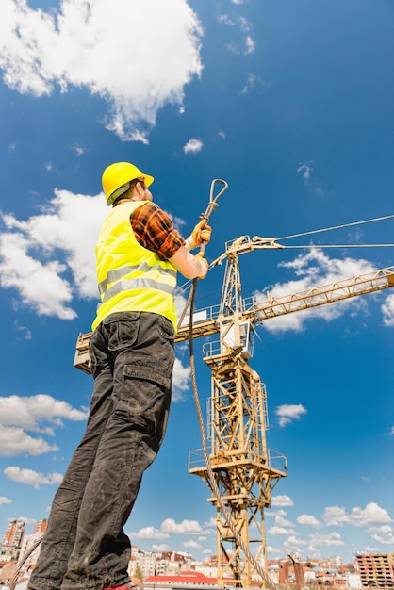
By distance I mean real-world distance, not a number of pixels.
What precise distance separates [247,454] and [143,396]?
18352mm

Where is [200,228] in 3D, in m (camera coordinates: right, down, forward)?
(0.02, -0.48, 2.79)

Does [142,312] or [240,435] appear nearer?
[142,312]

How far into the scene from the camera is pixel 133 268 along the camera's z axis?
1.91 m

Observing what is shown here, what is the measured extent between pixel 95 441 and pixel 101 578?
0.56 meters

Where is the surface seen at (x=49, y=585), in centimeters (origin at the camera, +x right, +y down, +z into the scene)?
(-58, 114, 152)

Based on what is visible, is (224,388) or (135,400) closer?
(135,400)

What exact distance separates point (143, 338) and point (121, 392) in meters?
0.25

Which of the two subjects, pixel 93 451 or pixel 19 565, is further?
pixel 19 565

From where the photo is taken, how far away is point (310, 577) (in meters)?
74.4

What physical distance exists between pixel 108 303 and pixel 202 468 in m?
18.4

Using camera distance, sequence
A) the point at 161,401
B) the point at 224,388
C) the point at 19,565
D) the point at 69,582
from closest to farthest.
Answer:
1. the point at 69,582
2. the point at 161,401
3. the point at 19,565
4. the point at 224,388

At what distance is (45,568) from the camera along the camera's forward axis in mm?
1555

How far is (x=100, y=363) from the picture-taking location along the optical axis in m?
1.94

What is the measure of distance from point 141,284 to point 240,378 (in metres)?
19.4

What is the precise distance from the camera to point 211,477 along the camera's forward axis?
2314 millimetres

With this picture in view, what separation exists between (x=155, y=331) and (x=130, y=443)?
48 centimetres

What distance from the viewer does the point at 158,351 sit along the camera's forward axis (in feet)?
5.57

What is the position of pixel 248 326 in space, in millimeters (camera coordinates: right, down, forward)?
(2920, 1795, 22094)

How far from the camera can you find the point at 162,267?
195 cm

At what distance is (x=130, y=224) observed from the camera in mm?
1961

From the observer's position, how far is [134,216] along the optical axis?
6.28 feet

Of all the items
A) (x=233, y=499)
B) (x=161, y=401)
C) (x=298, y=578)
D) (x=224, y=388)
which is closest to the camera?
(x=161, y=401)
